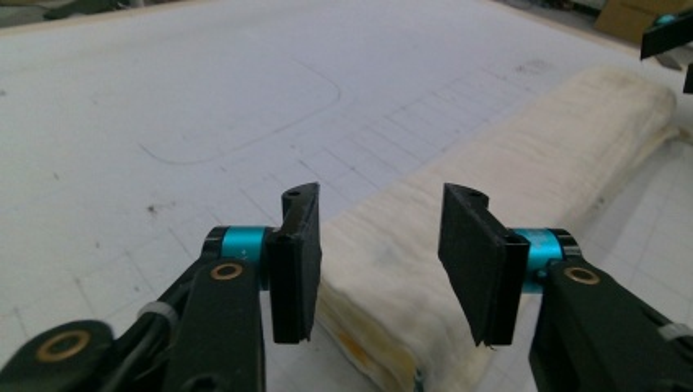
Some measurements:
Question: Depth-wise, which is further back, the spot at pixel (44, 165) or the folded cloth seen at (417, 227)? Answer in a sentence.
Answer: Measured from the camera, the farther of the spot at pixel (44, 165) and the folded cloth seen at (417, 227) is the spot at pixel (44, 165).

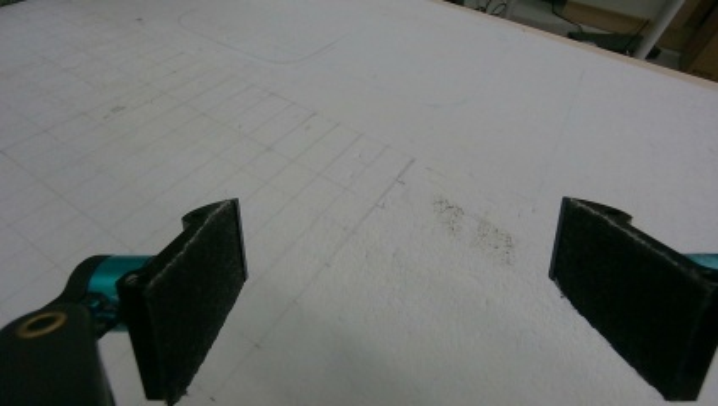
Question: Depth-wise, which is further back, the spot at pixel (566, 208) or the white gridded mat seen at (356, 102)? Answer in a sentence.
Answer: Measured from the camera, the farther of the spot at pixel (566, 208) and the white gridded mat seen at (356, 102) is the white gridded mat seen at (356, 102).

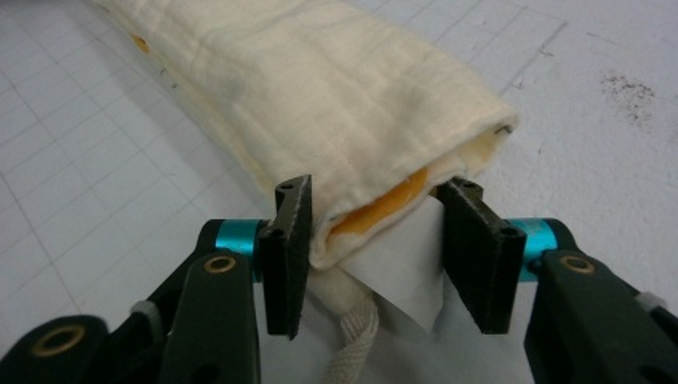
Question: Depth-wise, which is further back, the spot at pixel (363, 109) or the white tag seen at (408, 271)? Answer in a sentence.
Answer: Measured from the camera, the farther of the spot at pixel (363, 109) and the white tag seen at (408, 271) is the spot at pixel (363, 109).

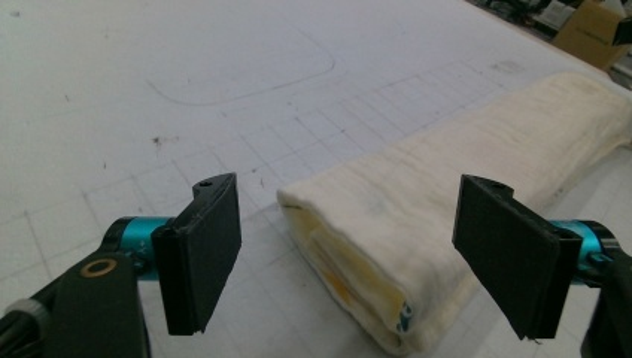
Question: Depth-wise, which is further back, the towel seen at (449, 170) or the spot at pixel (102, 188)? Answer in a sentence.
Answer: Measured from the camera, the farther of the towel seen at (449, 170) and the spot at pixel (102, 188) is the towel seen at (449, 170).

